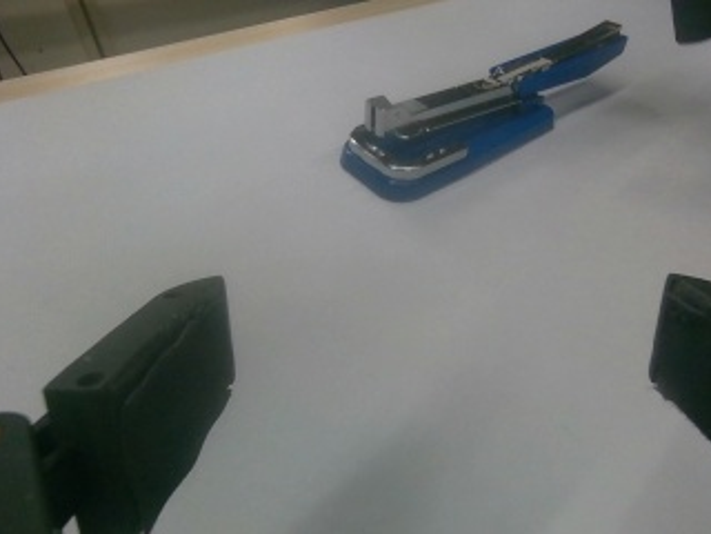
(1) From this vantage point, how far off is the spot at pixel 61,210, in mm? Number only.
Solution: 247
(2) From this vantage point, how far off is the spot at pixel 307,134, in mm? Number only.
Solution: 294
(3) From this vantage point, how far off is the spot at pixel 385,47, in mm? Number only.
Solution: 390
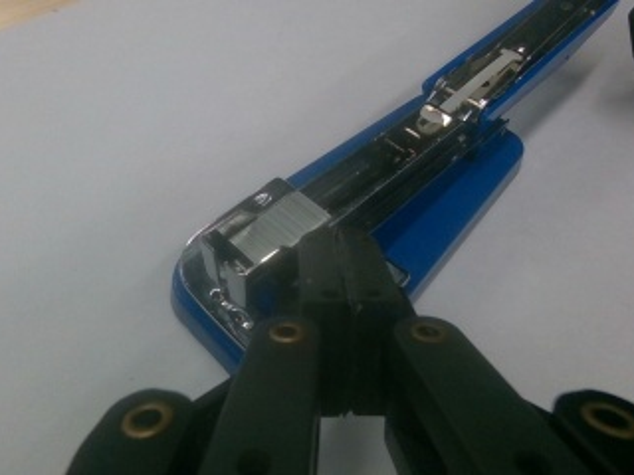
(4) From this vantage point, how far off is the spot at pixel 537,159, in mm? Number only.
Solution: 177
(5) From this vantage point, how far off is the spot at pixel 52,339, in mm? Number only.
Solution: 119
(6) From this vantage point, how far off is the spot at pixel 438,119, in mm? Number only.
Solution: 138
